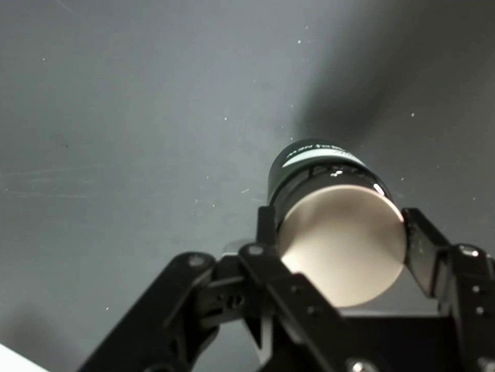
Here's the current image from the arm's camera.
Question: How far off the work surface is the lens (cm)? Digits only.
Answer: 35.8

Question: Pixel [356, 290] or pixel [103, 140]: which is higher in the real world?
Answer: pixel [356, 290]

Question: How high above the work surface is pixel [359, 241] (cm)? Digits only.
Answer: 21.2

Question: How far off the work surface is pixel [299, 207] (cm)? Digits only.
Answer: 21.3

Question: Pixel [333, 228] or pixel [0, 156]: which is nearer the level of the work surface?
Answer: pixel [0, 156]

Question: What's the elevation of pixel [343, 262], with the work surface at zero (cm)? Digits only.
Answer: 21.3

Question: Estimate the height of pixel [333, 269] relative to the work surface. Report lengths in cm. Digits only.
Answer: 21.4

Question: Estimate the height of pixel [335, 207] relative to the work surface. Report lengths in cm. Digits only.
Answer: 21.2

